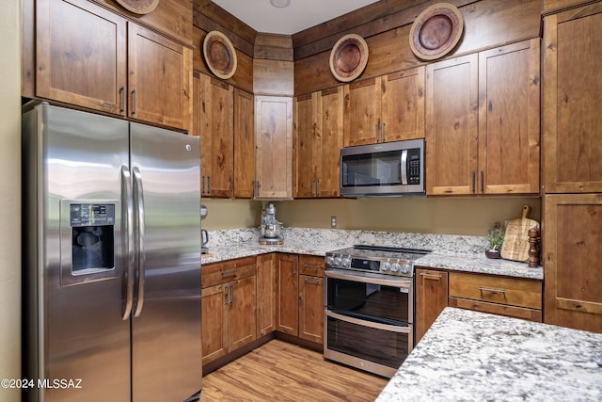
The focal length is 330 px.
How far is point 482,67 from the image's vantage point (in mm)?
2408

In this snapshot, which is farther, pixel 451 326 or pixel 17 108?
pixel 17 108

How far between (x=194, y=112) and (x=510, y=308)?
8.69 feet

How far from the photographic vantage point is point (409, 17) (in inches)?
107

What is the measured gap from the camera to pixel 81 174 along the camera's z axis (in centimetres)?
161

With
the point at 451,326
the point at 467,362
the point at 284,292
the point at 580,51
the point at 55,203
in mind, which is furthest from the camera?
the point at 284,292

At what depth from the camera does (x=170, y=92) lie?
7.49 feet

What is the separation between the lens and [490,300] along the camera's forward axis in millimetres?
2162

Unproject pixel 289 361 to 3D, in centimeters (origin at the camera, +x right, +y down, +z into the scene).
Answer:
(-10, 132, 277)

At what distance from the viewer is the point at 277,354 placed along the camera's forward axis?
288cm

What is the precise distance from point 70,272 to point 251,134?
207cm

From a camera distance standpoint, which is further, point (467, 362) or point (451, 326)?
point (451, 326)

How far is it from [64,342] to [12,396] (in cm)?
32

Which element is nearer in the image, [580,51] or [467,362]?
[467,362]

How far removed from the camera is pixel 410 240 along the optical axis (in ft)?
9.93

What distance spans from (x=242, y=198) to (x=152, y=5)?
1657 millimetres

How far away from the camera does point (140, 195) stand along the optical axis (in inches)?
71.8

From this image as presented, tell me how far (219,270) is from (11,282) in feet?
4.13

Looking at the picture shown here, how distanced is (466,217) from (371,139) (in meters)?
1.03

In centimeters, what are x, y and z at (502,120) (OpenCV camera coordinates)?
(141, -57, 234)

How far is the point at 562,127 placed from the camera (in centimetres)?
194

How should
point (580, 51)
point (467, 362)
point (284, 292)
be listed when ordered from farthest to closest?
point (284, 292) > point (580, 51) > point (467, 362)

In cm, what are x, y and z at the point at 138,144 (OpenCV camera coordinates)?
(-90, -31, 186)
